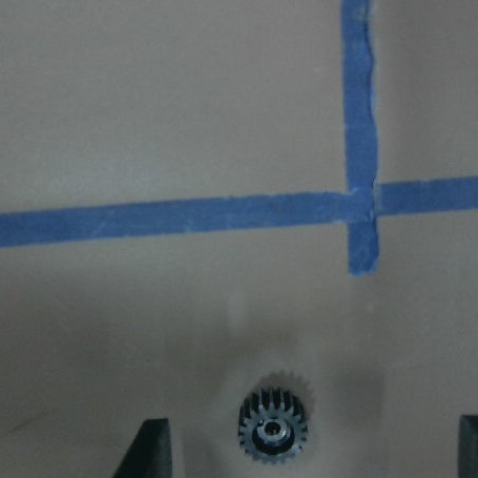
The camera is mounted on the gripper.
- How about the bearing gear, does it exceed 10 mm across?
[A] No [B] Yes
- B
